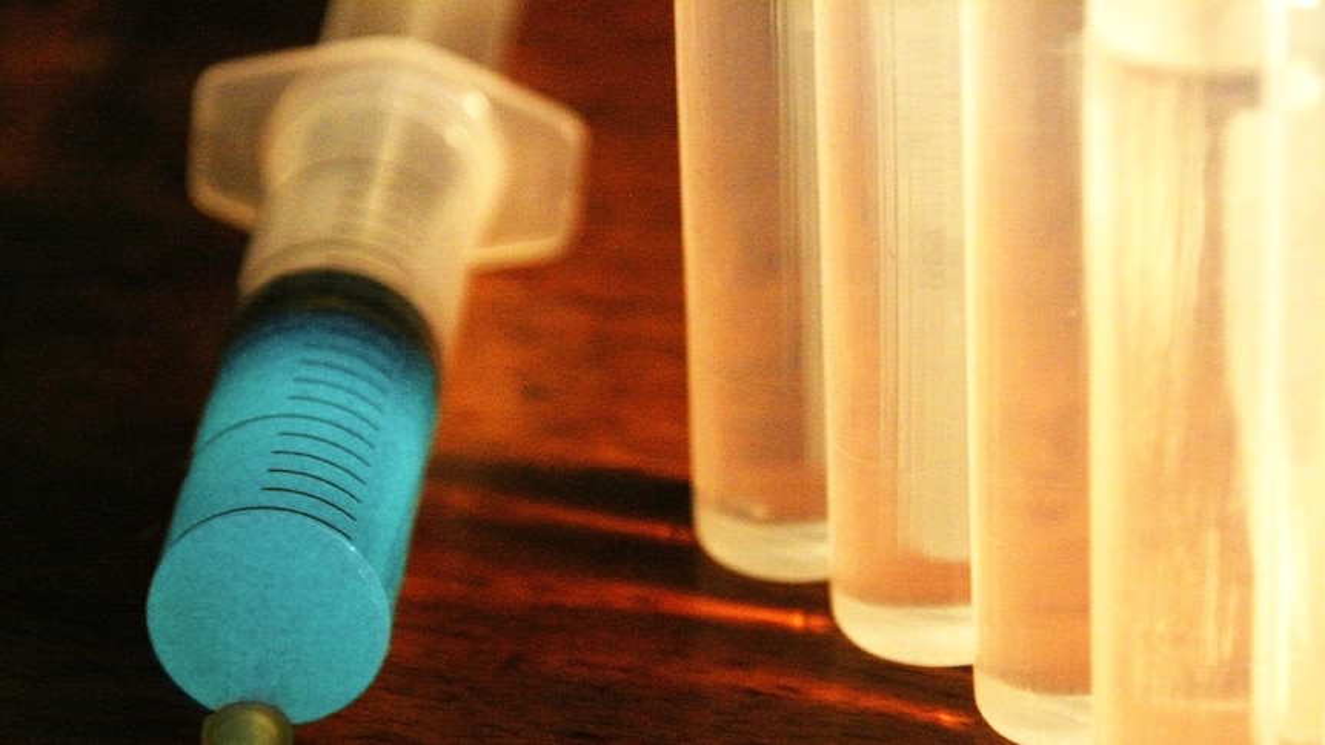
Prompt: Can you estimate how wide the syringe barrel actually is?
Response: 15 mm

